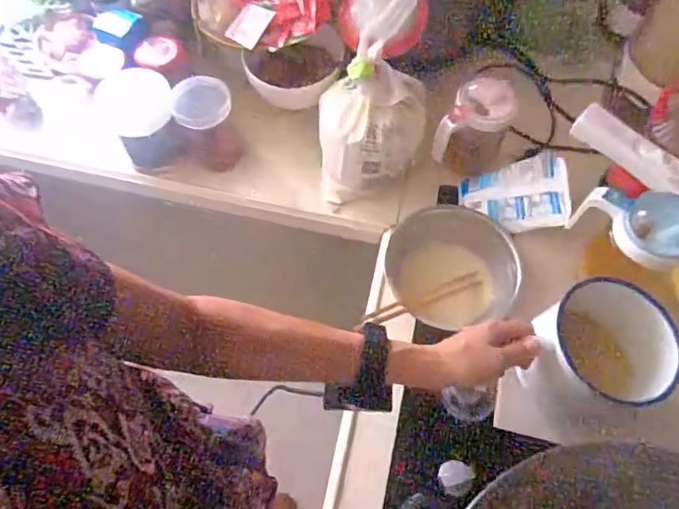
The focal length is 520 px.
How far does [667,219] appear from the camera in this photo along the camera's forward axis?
1.768ft

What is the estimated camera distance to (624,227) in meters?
0.559

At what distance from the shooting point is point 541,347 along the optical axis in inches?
19.95

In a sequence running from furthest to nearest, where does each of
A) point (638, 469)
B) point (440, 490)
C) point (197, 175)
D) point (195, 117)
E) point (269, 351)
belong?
point (197, 175) > point (195, 117) > point (440, 490) > point (638, 469) > point (269, 351)

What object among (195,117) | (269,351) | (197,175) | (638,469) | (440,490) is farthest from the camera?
(197,175)

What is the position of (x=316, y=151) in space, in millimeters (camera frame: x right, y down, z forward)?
(-36, -163, 823)

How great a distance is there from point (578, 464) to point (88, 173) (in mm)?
749

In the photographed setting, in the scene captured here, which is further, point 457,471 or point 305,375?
point 457,471

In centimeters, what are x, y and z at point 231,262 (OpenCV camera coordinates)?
(-17.1, 1.3, 82.4)

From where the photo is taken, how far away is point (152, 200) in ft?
2.607

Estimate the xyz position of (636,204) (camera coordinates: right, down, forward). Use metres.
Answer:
(0.316, -0.053, 0.551)

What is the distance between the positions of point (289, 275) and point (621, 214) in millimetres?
468

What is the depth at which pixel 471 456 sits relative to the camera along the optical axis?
58.4 cm

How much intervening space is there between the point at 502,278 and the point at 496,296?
0.025 metres

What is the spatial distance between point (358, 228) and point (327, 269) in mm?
86

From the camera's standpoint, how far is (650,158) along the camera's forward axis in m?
0.614

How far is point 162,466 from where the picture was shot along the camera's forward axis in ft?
1.336

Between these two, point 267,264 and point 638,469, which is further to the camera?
point 267,264

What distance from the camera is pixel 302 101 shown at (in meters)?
0.727

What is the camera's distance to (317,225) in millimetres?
773

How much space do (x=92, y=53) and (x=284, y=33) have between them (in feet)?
0.999

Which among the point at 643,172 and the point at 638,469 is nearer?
the point at 638,469

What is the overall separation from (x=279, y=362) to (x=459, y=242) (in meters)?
0.343
